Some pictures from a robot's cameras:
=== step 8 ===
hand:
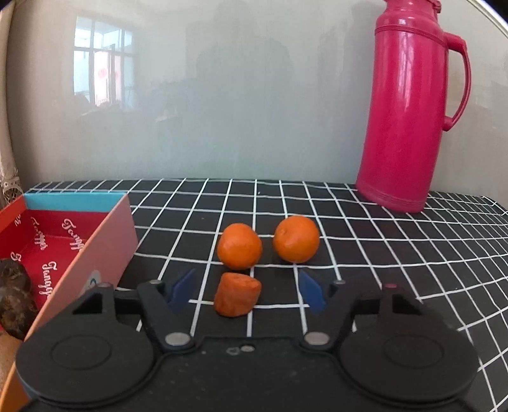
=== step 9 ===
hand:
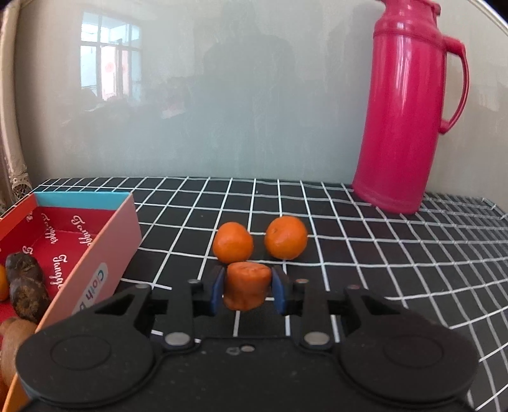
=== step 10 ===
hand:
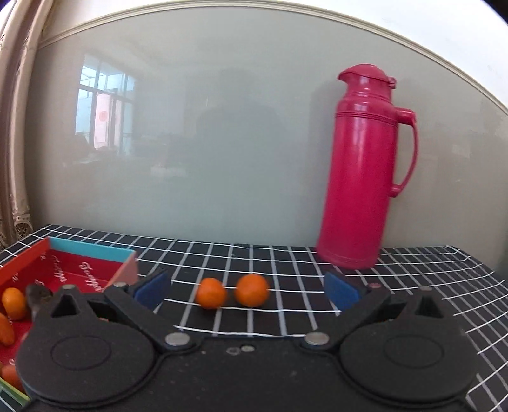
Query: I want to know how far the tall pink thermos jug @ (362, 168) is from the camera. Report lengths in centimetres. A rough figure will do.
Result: 37 cm.
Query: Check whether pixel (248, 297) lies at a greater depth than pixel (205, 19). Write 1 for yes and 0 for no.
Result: 0
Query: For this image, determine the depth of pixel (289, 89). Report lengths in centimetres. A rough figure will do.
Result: 43 cm.
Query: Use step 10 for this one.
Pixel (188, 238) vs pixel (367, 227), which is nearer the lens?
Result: Pixel (367, 227).
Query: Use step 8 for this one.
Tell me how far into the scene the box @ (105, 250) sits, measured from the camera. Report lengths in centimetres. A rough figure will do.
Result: 15 cm.
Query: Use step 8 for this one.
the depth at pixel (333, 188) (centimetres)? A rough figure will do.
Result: 37 cm.
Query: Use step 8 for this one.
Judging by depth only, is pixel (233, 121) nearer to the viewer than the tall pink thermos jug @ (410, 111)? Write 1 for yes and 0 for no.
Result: 0
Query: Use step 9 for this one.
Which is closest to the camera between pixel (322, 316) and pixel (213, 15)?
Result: Pixel (322, 316).
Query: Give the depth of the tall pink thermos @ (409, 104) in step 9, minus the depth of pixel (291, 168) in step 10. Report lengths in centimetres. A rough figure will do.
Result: -23 cm.
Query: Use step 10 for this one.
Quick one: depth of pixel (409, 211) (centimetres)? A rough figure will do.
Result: 50 cm.
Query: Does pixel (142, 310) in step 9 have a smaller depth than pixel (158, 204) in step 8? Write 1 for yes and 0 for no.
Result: 1
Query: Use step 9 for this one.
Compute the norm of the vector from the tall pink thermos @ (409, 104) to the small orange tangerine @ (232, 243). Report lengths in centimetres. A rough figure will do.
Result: 31 cm.
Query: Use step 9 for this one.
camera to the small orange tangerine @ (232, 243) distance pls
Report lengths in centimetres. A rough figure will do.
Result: 21 cm.
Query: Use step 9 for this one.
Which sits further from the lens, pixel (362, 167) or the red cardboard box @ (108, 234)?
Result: Pixel (362, 167).
